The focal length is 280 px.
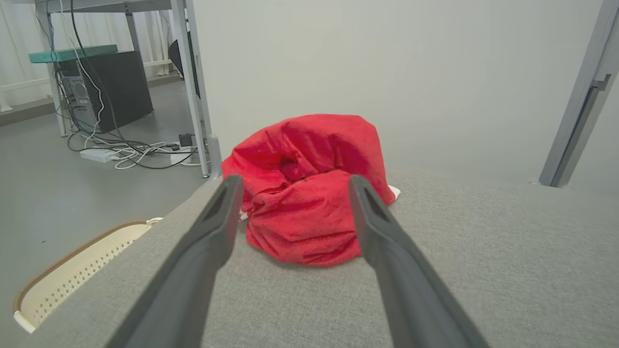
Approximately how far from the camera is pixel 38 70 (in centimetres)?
193.9

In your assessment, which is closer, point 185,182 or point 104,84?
point 185,182

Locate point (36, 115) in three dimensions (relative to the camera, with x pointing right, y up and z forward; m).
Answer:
(-2.039, 0.438, 1.921)

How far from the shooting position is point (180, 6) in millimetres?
888

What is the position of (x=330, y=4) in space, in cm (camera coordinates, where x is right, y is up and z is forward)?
(5.1, 41.1, 64.8)

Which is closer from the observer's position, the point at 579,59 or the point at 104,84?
the point at 579,59

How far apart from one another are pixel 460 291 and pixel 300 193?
0.525 feet

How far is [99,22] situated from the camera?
2.299 metres

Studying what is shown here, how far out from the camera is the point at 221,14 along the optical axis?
0.749m

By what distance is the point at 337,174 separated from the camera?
0.287 m

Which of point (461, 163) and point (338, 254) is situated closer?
point (338, 254)

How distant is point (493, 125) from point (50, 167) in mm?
1752

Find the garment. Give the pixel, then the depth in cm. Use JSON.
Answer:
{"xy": [307, 186], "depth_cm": 25.6}

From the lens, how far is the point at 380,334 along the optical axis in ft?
0.689

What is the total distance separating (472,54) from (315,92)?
380 millimetres

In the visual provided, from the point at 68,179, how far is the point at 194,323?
1.465 metres

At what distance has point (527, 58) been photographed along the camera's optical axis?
56.5 cm

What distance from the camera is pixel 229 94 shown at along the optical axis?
2.815ft
